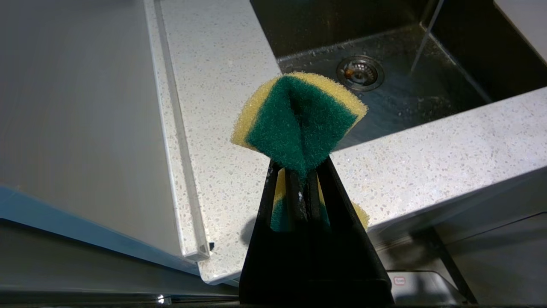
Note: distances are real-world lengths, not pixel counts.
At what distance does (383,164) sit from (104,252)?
28.3 centimetres

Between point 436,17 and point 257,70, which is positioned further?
point 436,17

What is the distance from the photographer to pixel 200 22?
429 millimetres

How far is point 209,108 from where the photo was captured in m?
0.364

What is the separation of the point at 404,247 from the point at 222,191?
930 mm

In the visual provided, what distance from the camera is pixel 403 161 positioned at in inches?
12.88

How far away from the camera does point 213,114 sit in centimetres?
36.0

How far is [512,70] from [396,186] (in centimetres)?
40.8

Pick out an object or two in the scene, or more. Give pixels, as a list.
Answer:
- green-yellow sponge [299,120]

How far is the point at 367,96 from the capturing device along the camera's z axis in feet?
2.176

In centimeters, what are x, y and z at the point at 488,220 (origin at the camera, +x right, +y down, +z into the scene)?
(56.6, 16.4, 73.7)

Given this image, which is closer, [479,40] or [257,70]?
[257,70]

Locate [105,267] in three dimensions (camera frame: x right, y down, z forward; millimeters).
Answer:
(-120, 77, 196)

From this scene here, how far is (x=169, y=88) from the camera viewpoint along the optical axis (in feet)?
1.177

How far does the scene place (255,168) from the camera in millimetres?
333

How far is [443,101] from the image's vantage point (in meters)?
0.654

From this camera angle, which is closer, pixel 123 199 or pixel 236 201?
pixel 123 199

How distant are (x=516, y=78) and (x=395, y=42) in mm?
304
